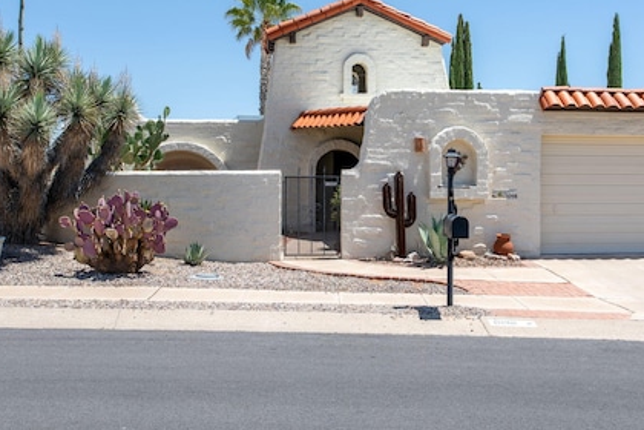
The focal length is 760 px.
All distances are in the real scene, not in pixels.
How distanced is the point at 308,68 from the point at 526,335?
13399 millimetres

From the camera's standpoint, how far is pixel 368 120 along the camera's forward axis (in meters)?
14.9

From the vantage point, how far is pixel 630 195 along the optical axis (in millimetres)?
15090

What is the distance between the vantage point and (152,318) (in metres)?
9.70

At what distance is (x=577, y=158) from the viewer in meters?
15.0

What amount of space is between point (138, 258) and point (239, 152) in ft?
33.2

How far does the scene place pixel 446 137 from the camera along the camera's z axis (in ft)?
47.9

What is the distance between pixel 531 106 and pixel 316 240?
5.96m

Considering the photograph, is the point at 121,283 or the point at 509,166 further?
the point at 509,166

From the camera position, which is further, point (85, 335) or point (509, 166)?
point (509, 166)

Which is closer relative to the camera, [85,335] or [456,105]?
[85,335]

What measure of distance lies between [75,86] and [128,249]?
11.4ft

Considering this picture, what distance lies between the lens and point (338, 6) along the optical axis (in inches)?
803

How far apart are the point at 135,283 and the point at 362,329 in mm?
4357

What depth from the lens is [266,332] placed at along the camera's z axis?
9.01 metres

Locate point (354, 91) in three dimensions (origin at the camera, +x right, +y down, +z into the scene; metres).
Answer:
(0.92, -3.46, 21.08)

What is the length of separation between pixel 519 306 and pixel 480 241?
4479mm

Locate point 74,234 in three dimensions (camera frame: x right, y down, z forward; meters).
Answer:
(-4.78, 0.36, 15.04)

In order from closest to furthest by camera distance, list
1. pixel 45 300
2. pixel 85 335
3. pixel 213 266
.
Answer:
1. pixel 85 335
2. pixel 45 300
3. pixel 213 266

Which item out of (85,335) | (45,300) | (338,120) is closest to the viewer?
(85,335)

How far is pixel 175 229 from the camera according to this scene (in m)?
14.6

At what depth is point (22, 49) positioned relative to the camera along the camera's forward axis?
48.0 ft

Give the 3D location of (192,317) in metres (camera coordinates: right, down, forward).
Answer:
(-1.63, 1.29, 9.80)
